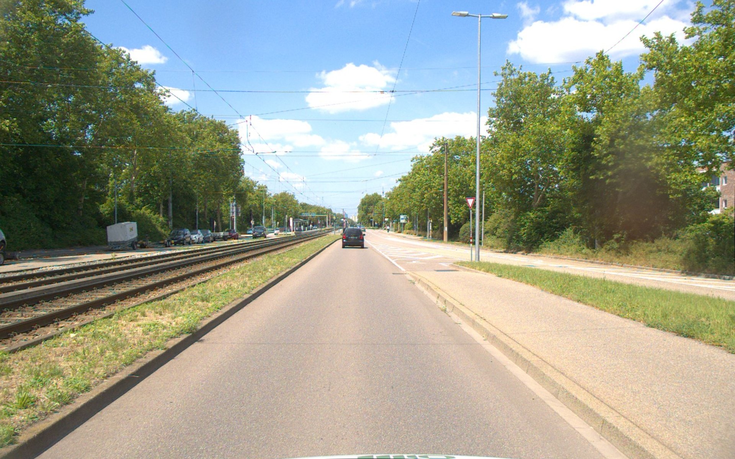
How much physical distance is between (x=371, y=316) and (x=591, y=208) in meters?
30.7

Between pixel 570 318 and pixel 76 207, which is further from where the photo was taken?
pixel 76 207

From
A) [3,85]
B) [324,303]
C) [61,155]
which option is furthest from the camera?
[61,155]

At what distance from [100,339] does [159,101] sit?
6000 centimetres

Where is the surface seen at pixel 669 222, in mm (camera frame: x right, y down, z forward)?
(17579, -218, 36687)

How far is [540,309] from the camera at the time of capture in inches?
407

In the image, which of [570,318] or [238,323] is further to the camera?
[238,323]

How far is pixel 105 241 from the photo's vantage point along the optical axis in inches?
2175

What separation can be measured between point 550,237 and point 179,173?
47279 millimetres

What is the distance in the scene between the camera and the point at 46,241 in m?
43.9

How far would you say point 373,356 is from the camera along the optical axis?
7.31m

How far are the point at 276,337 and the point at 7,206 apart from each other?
38.5m

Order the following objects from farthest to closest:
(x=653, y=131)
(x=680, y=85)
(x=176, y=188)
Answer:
(x=176, y=188) > (x=653, y=131) > (x=680, y=85)

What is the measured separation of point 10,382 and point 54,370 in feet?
1.13

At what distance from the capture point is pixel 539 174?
50986 millimetres

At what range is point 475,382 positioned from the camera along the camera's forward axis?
6196 millimetres

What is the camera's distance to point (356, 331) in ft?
29.8

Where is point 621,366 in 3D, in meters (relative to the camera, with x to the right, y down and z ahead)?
(2.45, 1.32, 6.09)

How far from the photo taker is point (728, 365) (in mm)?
6023

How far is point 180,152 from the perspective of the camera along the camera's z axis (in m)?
73.7

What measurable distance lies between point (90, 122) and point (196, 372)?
5064cm

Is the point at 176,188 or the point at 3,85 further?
the point at 176,188

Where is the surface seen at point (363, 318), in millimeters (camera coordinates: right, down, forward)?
(-178, 1498, 10508)
